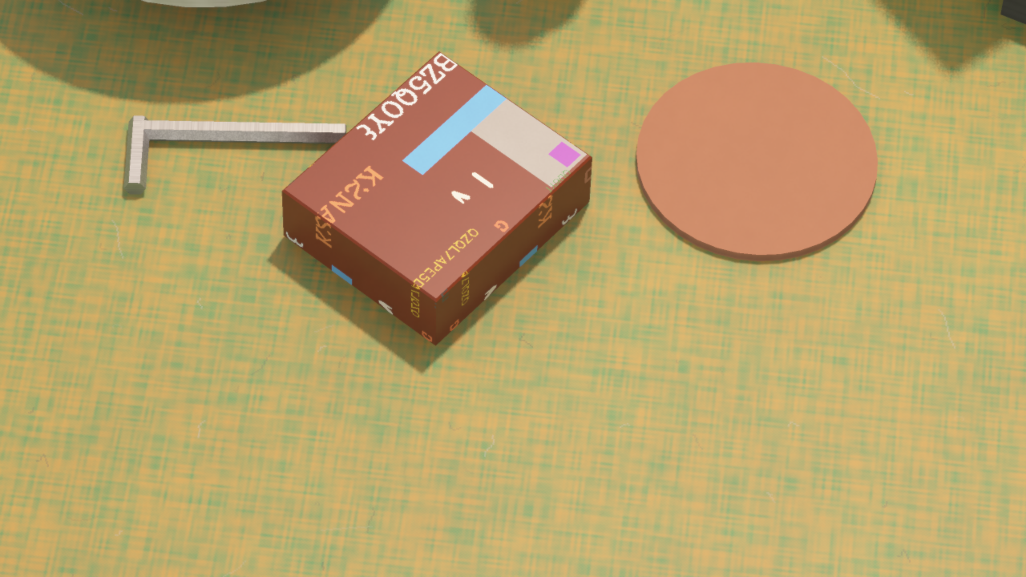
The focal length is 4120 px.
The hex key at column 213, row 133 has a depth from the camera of 5.0 ft.
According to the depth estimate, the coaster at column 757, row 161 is 5.0 ft from the camera.
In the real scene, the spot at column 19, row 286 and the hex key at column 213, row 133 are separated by 0.3 ft, point to point.
